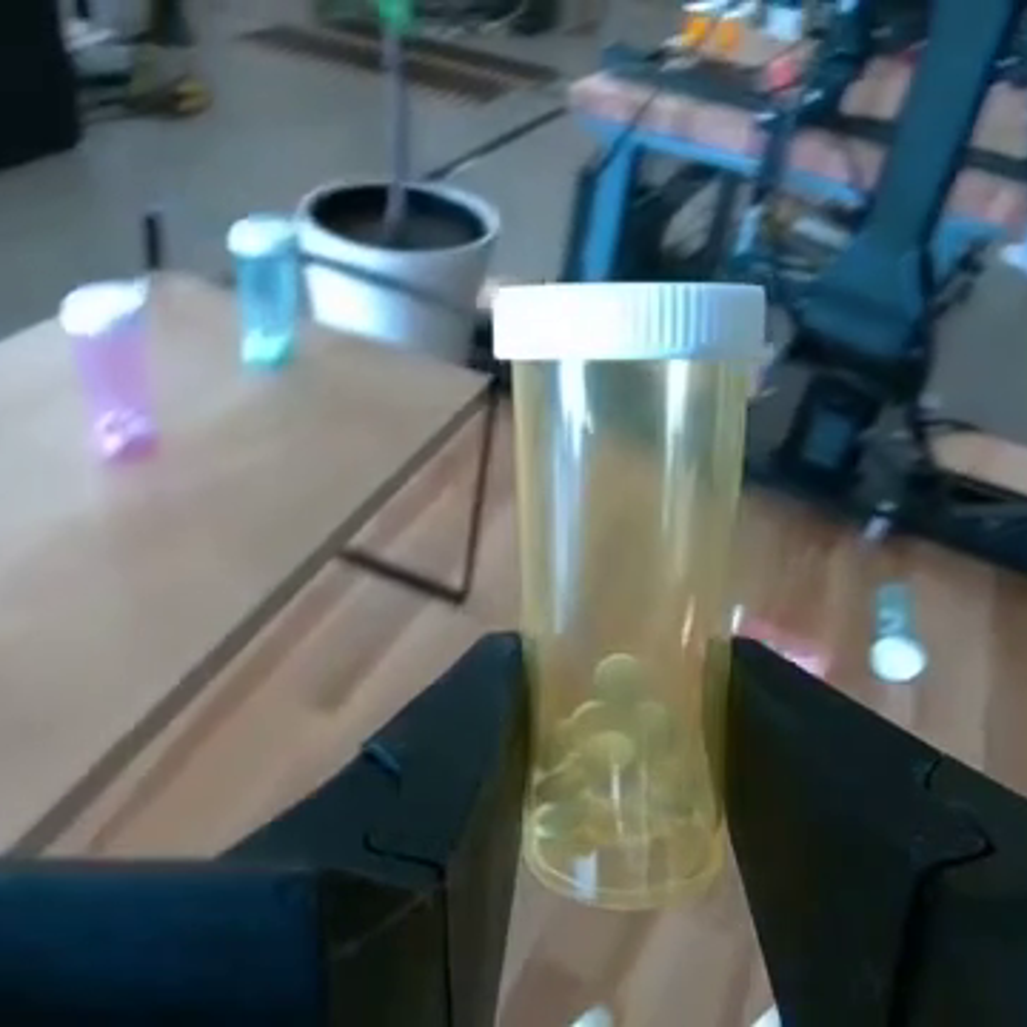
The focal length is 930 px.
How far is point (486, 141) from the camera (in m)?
3.943
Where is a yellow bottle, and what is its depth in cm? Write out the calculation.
Position in the image: (631, 355)
Opposite edges: (629, 283), (629, 908)
Size in pixels = 908 − 283 = 625 px
Actual size ≈ 6.3 cm
Distance from the camera = focal length × actual size ÷ size in pixels = 930 × 6.3 ÷ 625 = 9.4 cm
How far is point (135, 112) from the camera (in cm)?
361.0
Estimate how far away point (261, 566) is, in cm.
32.3
